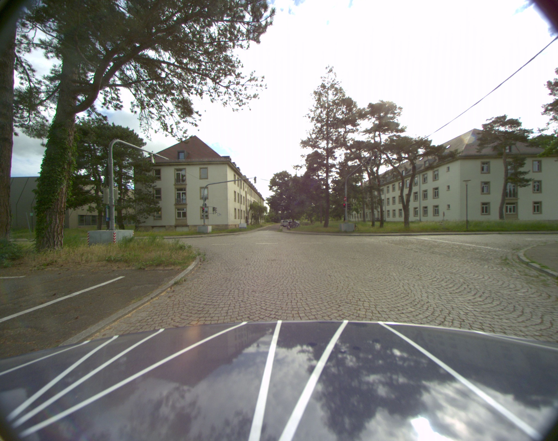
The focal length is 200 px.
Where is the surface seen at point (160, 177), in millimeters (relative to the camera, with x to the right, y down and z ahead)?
(-21160, -8032, 34790)

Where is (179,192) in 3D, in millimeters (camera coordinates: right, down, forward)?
(-17720, -5340, 34657)

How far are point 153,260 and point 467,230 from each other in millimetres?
27802

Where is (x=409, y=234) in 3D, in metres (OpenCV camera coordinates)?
(13.13, 1.20, 19.93)

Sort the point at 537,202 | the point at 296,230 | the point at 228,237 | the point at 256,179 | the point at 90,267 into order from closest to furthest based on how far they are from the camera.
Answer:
the point at 90,267 → the point at 228,237 → the point at 256,179 → the point at 296,230 → the point at 537,202

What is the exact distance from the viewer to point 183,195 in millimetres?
37852

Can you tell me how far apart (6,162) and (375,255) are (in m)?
14.5

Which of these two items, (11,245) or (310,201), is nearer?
(11,245)

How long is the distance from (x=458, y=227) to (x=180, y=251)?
27.3 meters

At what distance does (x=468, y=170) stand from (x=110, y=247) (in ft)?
157

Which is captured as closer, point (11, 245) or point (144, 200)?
point (11, 245)

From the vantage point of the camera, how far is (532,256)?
8.26m

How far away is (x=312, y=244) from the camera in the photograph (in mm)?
13265

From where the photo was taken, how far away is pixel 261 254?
9.63 metres

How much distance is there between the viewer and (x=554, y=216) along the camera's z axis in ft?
109

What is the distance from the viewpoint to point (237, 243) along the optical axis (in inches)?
565

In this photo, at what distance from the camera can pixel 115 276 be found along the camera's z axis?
575 cm

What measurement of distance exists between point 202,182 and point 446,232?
115 ft

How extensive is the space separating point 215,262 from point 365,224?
119 ft

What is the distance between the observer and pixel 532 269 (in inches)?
250

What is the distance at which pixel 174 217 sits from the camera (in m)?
34.6

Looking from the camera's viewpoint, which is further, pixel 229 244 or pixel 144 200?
pixel 144 200

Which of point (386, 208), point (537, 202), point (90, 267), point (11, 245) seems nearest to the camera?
point (90, 267)
